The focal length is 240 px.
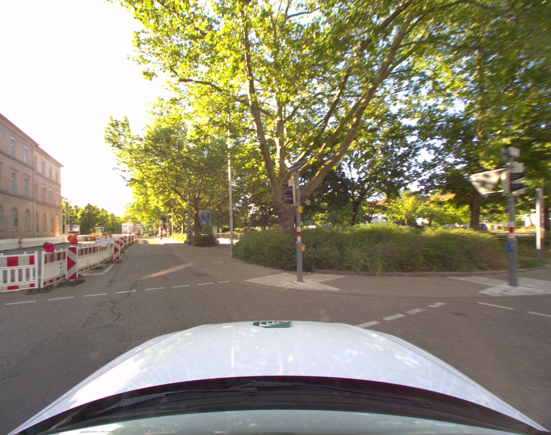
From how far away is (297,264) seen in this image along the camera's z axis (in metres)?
8.79

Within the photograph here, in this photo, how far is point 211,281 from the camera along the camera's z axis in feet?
25.3

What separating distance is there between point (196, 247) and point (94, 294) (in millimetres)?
15800

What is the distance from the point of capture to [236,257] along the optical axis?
13268 mm

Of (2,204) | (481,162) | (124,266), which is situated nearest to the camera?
(481,162)

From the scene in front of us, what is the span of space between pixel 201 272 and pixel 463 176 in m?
17.6

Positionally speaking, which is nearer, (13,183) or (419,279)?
(419,279)

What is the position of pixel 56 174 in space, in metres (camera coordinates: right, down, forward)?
(-38.26, -7.43, 41.29)

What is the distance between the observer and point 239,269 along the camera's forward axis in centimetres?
960

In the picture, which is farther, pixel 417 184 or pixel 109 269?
pixel 417 184

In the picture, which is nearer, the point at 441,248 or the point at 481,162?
the point at 441,248

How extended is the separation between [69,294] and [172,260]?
7208 millimetres

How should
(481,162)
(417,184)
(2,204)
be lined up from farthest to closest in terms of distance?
(2,204) > (417,184) > (481,162)

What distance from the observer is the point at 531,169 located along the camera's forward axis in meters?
14.5

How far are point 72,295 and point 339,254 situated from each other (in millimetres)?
7848

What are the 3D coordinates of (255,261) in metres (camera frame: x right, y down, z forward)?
(-0.96, 2.02, 10.94)

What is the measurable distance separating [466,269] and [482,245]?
60.7 inches

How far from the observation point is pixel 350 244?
957 cm

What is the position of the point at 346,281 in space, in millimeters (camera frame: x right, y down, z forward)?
(2080, 1852, 7024)

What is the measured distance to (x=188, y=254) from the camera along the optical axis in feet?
54.0

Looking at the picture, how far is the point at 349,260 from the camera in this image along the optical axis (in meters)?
7.94

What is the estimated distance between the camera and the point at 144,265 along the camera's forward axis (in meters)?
11.4

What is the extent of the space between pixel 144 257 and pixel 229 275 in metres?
9.25
